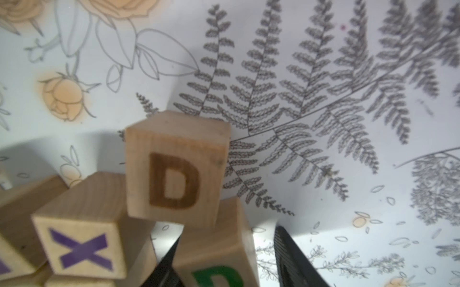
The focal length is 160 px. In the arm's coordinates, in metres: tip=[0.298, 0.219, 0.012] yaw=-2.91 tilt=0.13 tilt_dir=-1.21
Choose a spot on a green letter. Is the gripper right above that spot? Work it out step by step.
Green letter: pixel (202, 275)
Spot straight below the gripper: (233, 234)
Error right in the picture ≈ -0.011 m
Error up in the picture ≈ 0.014 m, ignoring height (the point only appears below the landing spot because of the viewpoint)
Picture right, in the arm's axes = (cos(yaw), sin(yaw)) = (cos(-2.91), sin(-2.91)) = (-0.973, -0.230)
Picture up, in the arm's axes = (-sin(yaw), cos(yaw)) = (0.230, -0.973)
Move = error right × picture right + error up × picture up = -0.011 × (-0.973, -0.230) + 0.014 × (0.230, -0.973) = (0.014, -0.011) m
Goal = tip + move = (0.298, 0.219) + (0.014, -0.011) = (0.312, 0.208) m
Length of the move = √(0.014² + (-0.011)²) = 0.018 m
Lined up (within 0.02 m)? 0.018 < 0.02, so yes
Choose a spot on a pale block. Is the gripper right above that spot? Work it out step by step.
Pale block: pixel (178, 145)
Spot straight below the gripper: (233, 234)
Error right in the picture ≈ -0.015 m
Error up in the picture ≈ 0.064 m
Picture right, in the arm's axes = (cos(yaw), sin(yaw)) = (cos(-2.91), sin(-2.91)) = (-0.973, -0.230)
Picture up, in the arm's axes = (-sin(yaw), cos(yaw)) = (0.230, -0.973)
Move = error right × picture right + error up × picture up = -0.015 × (-0.973, -0.230) + 0.064 × (0.230, -0.973) = (0.029, -0.059) m
Goal = tip + move = (0.298, 0.219) + (0.029, -0.059) = (0.327, 0.160) m
Length of the move = √(0.029² + (-0.059)²) = 0.066 m
Lined up (within 0.02 m)? 0.066 ≥ 0.02, so no
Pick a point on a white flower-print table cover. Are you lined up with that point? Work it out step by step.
White flower-print table cover: pixel (329, 80)
Spot straight below the gripper: (233, 234)
Error right in the picture ≈ 0.041 m
Error up in the picture ≈ 0.081 m
Picture right, in the arm's axes = (cos(yaw), sin(yaw)) = (cos(-2.91), sin(-2.91)) = (-0.973, -0.230)
Picture up, in the arm's axes = (-sin(yaw), cos(yaw)) = (0.230, -0.973)
Move = error right × picture right + error up × picture up = 0.041 × (-0.973, -0.230) + 0.081 × (0.230, -0.973) = (-0.021, -0.088) m
Goal = tip + move = (0.298, 0.219) + (-0.021, -0.088) = (0.277, 0.131) m
Length of the move = √((-0.021)² + (-0.088)²) = 0.090 m
Lined up (within 0.02 m)? 0.090 ≥ 0.02, so no
